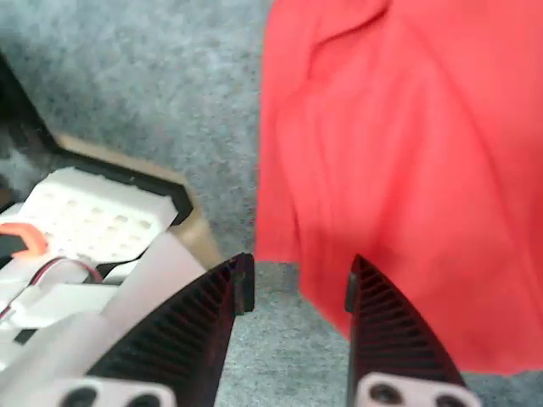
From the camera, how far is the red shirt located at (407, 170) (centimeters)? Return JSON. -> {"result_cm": 14.3}
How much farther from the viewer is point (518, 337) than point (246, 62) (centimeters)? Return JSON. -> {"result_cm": 3.3}
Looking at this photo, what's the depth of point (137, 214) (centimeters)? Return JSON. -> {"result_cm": 16.0}
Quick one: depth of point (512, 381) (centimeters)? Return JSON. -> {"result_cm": 19.7}
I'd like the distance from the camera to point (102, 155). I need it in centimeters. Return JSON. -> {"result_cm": 16.7}
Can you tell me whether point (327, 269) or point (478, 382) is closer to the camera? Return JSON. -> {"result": "point (327, 269)"}
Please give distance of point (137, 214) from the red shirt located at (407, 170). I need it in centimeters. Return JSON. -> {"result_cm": 11.0}
